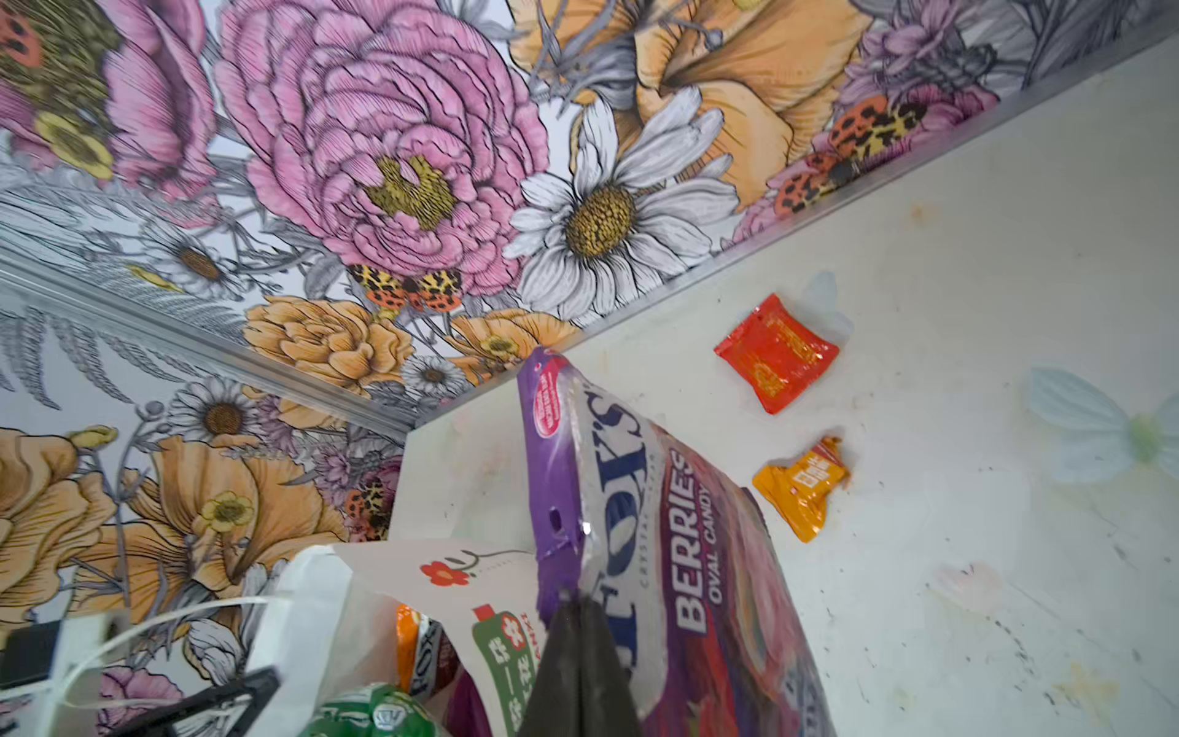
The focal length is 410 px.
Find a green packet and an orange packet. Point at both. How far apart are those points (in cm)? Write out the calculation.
Green packet: at (374, 710), depth ≈ 30.0 cm
Orange packet: at (796, 487), depth ≈ 37.0 cm
Offset across the image ≈ 36.9 cm
Depth offset = 37.0 - 30.0 = 7.0 cm
Straight-line distance = √(offset across the image² + depth offset²) = √(36.9² + 7.0²) = 37.6 cm
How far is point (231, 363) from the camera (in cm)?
71.2
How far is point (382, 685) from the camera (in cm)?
32.3
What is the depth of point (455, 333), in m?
0.696
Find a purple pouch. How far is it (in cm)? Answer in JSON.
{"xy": [653, 535], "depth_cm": 11.2}
